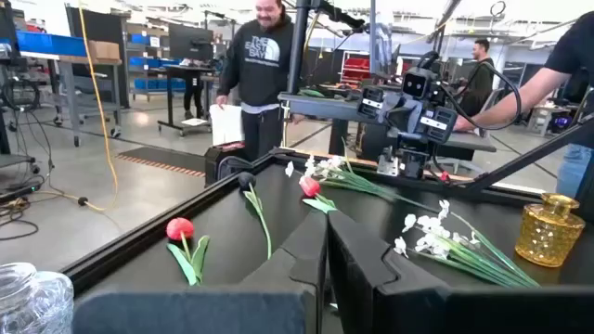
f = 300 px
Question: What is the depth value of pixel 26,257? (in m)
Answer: Judging by eye, pixel 26,257 is 1.59 meters from the camera.

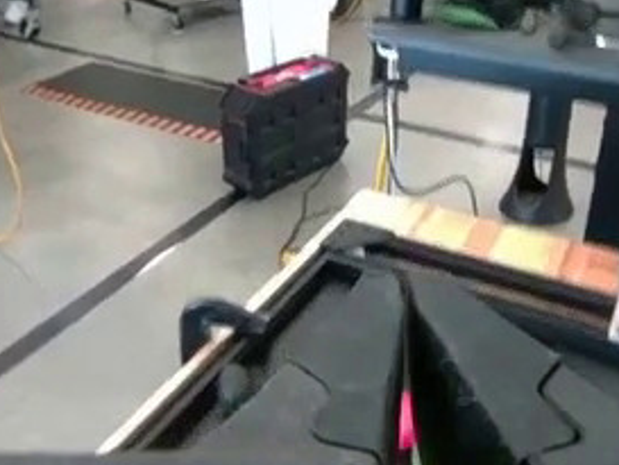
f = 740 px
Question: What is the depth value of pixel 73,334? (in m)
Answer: Judging by eye, pixel 73,334 is 2.00 meters from the camera.

